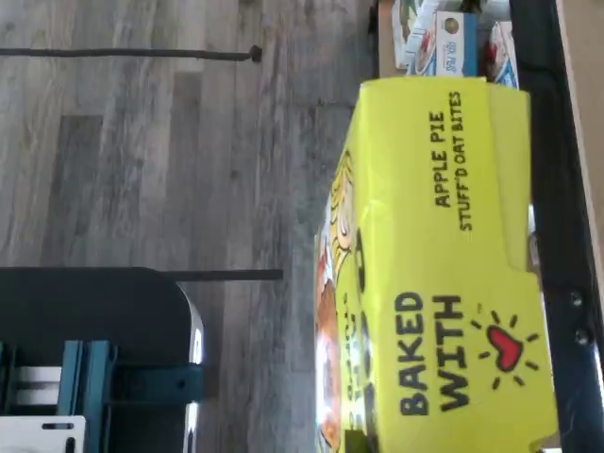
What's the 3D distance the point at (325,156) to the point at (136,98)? Around 39.1 cm, point to point.
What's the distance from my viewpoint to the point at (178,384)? About 61.1 cm from the camera.
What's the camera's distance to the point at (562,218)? Close to 32.3 cm.
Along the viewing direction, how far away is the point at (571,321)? The depth is 30.5 cm.
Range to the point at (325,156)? Around 109.5 cm.
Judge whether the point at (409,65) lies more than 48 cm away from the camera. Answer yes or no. yes
